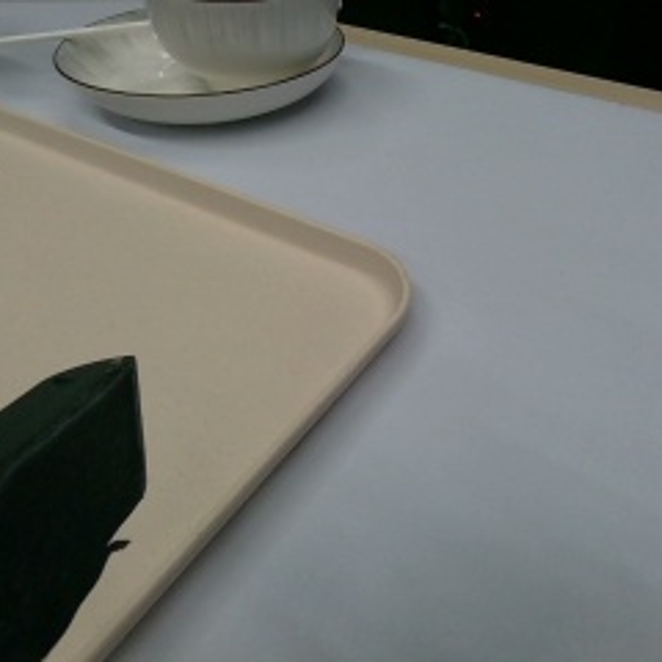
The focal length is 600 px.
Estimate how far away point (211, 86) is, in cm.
36.7
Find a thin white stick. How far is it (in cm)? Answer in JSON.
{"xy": [78, 31], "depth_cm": 37.5}
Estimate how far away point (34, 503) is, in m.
0.07
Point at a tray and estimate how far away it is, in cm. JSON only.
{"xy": [9, 255], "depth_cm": 26.4}
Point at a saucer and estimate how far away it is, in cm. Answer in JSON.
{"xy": [117, 64], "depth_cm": 39.2}
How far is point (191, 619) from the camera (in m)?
0.16
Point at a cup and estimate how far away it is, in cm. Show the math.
Pixel: (235, 39)
Opposite edges: (161, 41), (326, 41)
Size in the image = 326 − 161 = 165 px
Real size ≈ 9.6 cm
Depth = focal length × real size / size in the image = 600 × 9.6 / 165 = 34.9 cm
